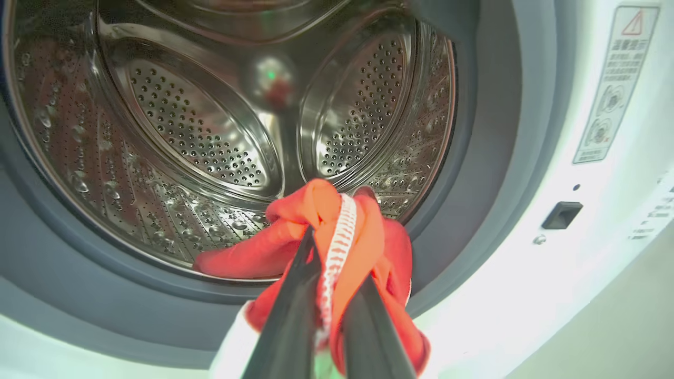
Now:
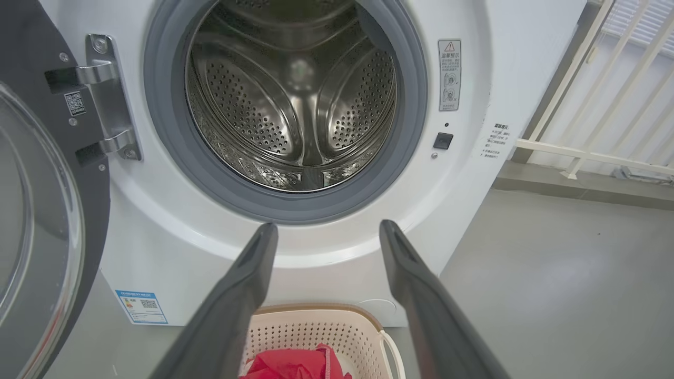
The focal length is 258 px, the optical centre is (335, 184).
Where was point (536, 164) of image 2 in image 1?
hidden
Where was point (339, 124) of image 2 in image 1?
[330, 145]
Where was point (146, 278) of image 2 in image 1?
out of view
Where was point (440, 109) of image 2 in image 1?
[575, 160]
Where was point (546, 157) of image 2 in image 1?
hidden
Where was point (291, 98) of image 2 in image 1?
[260, 113]
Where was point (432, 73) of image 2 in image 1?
[584, 85]
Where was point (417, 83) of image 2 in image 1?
[549, 111]
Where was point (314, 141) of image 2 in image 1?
[298, 168]
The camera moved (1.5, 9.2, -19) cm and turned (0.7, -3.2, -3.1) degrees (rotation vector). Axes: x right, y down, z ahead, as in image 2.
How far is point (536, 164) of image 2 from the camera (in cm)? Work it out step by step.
Match in image 1: hidden, so can't triangulate
Depth by eye ≈ 157.9 cm
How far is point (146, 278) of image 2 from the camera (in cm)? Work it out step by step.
Match in image 1: out of view, so can't triangulate
Depth by eye ≈ 42.7 cm
